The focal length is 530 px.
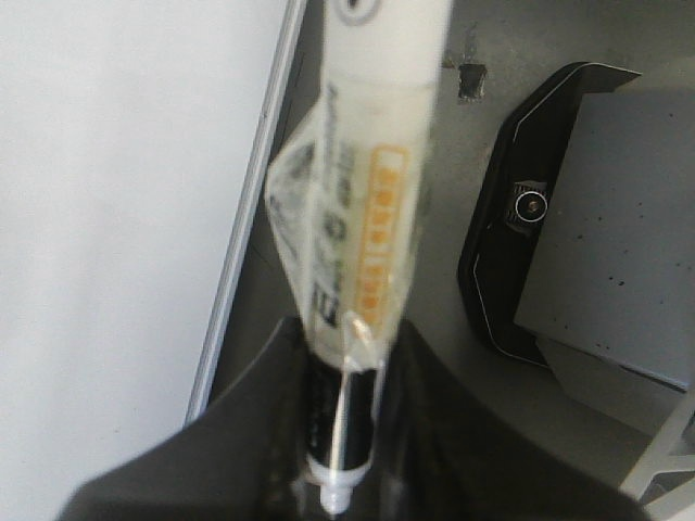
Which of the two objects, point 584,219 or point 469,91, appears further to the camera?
point 469,91

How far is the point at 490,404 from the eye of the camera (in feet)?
3.50

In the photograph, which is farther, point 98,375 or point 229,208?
point 229,208

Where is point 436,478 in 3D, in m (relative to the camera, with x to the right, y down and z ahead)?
(0.011, 0.031, 0.070)

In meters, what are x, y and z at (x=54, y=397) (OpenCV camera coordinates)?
(-0.184, 0.101, 0.337)

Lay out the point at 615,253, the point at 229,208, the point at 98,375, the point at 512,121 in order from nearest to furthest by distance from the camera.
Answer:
the point at 98,375
the point at 229,208
the point at 615,253
the point at 512,121

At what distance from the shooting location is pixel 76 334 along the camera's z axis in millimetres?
338

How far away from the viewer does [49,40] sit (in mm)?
283

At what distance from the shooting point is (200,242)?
39.3 centimetres

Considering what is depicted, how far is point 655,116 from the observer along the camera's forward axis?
0.65 m

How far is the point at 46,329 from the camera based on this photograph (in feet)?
1.05

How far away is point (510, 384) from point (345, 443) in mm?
1030

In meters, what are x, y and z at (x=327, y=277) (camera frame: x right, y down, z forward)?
(-0.004, 0.007, 0.094)

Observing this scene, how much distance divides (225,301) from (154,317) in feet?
0.20

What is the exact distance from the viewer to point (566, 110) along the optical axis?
34.65 inches

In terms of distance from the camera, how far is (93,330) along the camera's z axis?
346mm

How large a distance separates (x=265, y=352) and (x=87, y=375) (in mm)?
297

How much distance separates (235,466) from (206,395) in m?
0.39

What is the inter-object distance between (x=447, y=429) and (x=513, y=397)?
1.07 metres

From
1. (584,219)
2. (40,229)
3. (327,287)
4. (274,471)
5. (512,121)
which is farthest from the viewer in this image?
(512,121)

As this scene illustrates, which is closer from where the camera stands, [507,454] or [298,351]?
[507,454]

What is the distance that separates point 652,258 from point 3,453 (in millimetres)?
606

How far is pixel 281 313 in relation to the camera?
1114 millimetres
